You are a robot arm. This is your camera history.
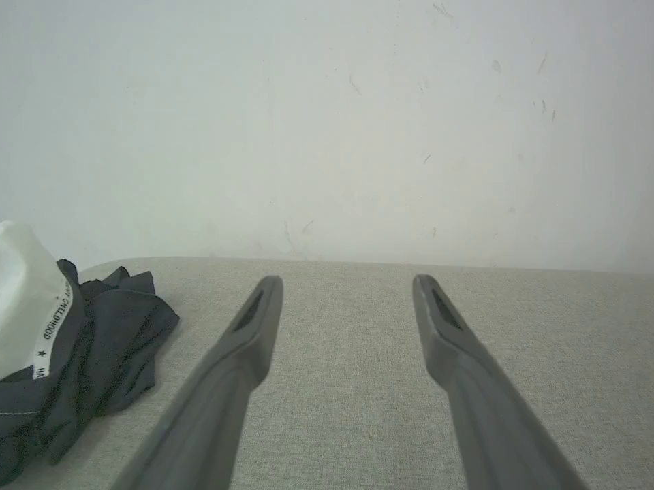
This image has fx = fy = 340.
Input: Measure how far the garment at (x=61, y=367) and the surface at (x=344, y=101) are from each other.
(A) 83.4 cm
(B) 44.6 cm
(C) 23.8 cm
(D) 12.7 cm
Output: (B) 44.6 cm
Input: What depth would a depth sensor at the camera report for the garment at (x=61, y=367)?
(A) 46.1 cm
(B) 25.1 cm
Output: (B) 25.1 cm
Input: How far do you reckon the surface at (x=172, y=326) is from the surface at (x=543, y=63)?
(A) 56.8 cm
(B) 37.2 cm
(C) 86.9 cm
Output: (A) 56.8 cm
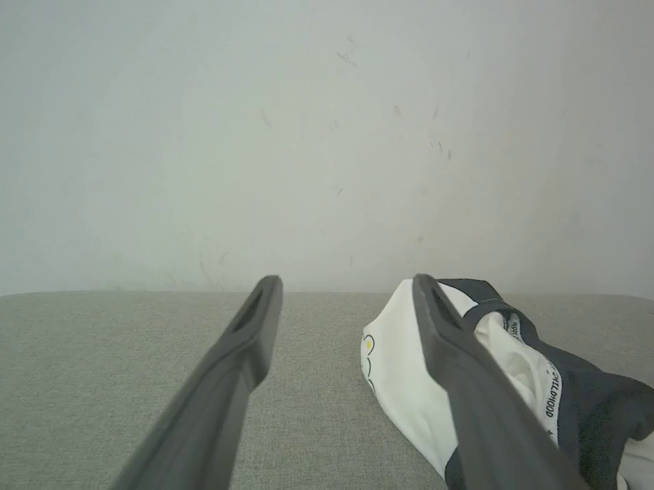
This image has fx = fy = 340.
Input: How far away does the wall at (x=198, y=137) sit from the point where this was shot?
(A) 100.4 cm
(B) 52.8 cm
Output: (B) 52.8 cm
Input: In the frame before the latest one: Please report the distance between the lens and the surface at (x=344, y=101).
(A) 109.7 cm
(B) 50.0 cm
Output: (B) 50.0 cm
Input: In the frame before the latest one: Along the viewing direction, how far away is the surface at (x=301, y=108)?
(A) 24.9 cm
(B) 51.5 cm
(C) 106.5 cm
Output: (B) 51.5 cm
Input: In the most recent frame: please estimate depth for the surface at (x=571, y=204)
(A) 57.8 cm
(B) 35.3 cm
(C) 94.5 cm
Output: (A) 57.8 cm
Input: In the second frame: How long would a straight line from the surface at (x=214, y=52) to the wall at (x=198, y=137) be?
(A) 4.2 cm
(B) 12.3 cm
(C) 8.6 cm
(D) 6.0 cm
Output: (B) 12.3 cm
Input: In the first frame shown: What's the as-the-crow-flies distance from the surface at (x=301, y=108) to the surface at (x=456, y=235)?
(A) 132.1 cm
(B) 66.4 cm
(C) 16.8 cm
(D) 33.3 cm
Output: (D) 33.3 cm
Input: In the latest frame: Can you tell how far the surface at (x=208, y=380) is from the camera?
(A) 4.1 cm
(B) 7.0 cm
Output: (B) 7.0 cm
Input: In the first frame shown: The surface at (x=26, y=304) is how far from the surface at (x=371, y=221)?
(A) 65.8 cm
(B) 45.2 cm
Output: (B) 45.2 cm
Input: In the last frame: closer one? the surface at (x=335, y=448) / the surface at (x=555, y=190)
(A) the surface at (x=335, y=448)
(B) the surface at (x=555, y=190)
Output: (A) the surface at (x=335, y=448)
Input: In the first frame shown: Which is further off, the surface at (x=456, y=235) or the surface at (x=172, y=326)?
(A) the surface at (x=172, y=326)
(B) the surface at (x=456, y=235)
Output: (B) the surface at (x=456, y=235)
